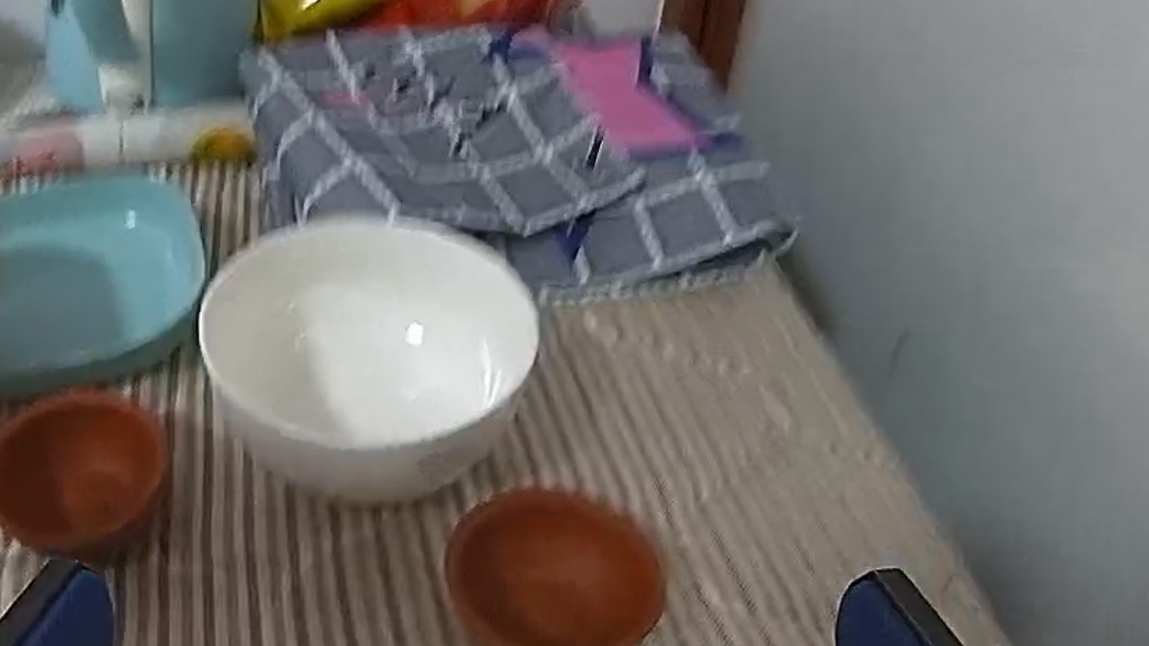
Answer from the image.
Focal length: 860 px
Does a 5 cm opening suffice to grasp the white bowl seen at <369, 352> across its width? Yes or no?

No.

What's the camera depth reading for the blue plate? I need it in centimetres.

39.3 cm.

What's the straight distance from the blue plate seen at <98, 265> over to the white bowl seen at <369, 352>? I need it in centimetres.

15.5 cm.

